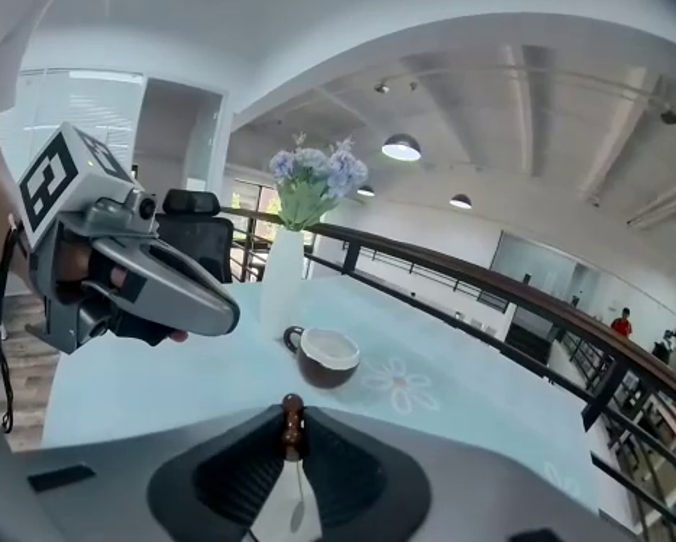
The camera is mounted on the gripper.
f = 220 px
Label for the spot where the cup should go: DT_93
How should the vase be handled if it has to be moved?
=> Grip it firmly around its body and keep it upright so it doesn't tip over.
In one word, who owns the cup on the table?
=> Unknown
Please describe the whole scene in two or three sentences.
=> A pale blue table with flower designs holds a dark brown and white cup and a white vase of bluish-purple flowers. A gripper at the bottom holds something with a brown handle, and another hand-held gripper is on the left. Behind the table are a dark railing, an office chair and a bright room with hanging lamps.
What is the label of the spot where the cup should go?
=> DT_93
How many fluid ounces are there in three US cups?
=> 24 fluid ounces
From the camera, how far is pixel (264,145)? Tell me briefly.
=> Approximately 444 cm.
